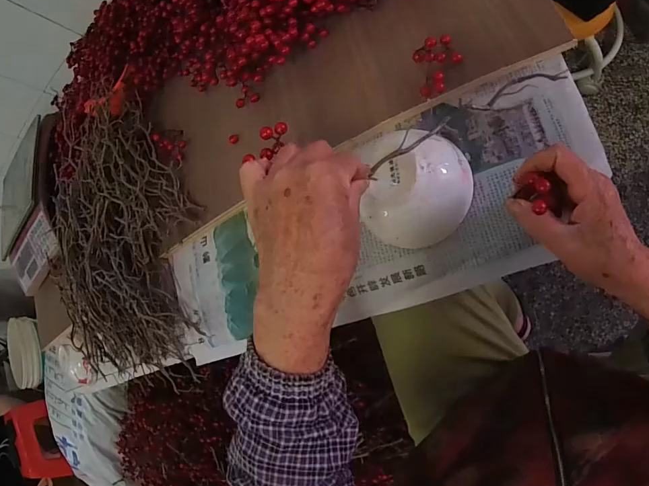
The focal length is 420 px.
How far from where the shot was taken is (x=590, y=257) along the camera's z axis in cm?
24.8

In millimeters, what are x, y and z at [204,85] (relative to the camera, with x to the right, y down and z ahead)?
(-182, -218, 546)

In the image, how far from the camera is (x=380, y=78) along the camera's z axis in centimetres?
40.7

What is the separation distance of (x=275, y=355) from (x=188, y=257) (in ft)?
1.117

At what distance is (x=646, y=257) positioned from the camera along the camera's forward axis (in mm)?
240

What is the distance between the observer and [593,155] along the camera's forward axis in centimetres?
30.1

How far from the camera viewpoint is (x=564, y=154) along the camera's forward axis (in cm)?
25.5

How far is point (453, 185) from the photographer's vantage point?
341 millimetres

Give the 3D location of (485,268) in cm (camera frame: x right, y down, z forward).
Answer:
(14.7, 2.4, 36.0)

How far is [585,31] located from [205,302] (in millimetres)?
740

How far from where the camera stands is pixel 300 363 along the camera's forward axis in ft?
0.852

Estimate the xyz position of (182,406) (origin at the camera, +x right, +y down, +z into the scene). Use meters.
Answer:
(-0.341, 0.356, 0.850)

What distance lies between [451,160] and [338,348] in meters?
0.394

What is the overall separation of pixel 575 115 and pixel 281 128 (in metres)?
0.261

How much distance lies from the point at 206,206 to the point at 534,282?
0.628m

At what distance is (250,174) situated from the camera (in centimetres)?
29.3

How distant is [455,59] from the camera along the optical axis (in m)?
0.355
